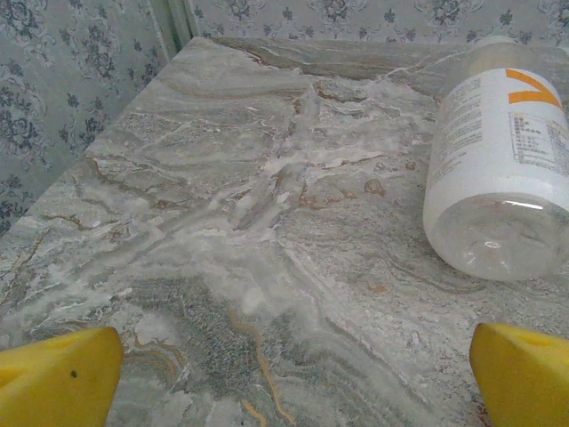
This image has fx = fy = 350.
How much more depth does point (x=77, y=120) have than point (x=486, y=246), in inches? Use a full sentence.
How much farther point (x=77, y=120) is than point (x=486, y=246) from the camera: 6.5 inches.

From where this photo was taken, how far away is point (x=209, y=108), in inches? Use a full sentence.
Looking through the camera, point (x=209, y=108) is about 12.3 inches away.

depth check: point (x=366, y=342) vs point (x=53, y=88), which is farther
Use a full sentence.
Comparing point (x=366, y=342) with point (x=53, y=88), the object at greater depth is point (x=53, y=88).

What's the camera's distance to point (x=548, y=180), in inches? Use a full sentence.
The camera sees point (x=548, y=180) at a depth of 5.4 inches.

